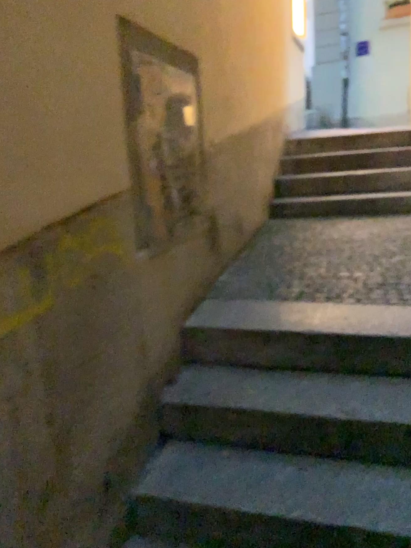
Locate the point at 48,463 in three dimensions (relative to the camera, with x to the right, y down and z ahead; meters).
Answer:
(-0.42, 0.51, 1.35)

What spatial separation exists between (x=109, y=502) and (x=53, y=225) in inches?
37.9

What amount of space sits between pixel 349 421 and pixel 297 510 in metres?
0.35

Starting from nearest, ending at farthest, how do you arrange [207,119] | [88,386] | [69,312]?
[69,312] → [88,386] → [207,119]

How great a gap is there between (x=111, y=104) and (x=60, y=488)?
1220 millimetres

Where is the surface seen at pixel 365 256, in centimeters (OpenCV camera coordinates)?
(97, -11, 305)

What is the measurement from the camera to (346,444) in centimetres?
175

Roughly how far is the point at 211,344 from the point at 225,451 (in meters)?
0.45

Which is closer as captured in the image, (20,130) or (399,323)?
(20,130)

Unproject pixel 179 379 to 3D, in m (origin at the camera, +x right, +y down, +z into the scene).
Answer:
(-0.11, 0.44, 2.10)

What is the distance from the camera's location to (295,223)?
412cm

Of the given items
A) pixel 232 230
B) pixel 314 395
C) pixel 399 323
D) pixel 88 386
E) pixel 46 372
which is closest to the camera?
pixel 46 372

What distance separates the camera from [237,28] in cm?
377

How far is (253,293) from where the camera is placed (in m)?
2.60

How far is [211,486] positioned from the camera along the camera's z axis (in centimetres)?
173

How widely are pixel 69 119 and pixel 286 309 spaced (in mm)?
1323

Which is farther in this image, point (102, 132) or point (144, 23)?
point (144, 23)

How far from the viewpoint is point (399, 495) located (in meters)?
1.62

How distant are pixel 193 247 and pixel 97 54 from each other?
4.10 ft

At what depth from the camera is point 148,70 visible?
2.02m

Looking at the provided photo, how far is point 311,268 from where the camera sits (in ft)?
9.60

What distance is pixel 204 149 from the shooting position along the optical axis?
2.89m

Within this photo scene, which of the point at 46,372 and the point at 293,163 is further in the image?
the point at 293,163
